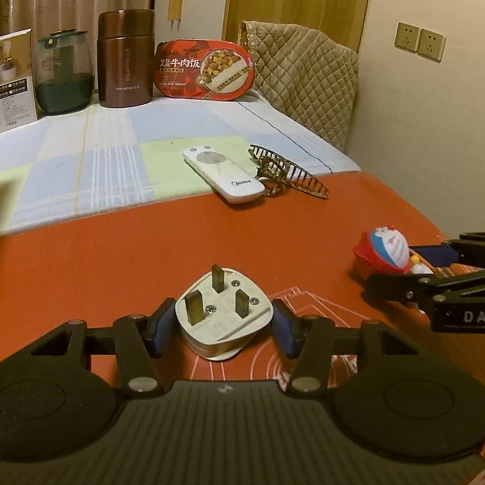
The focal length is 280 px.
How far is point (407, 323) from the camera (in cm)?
17.3
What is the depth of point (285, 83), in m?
0.626
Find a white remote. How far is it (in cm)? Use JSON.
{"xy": [222, 175], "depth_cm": 26.6}
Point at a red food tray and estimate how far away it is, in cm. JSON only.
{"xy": [205, 71], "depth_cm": 49.1}
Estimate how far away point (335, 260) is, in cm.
22.0
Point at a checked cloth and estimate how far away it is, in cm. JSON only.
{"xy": [113, 156], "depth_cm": 31.2}
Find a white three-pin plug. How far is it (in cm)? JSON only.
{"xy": [222, 321], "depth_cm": 13.9}
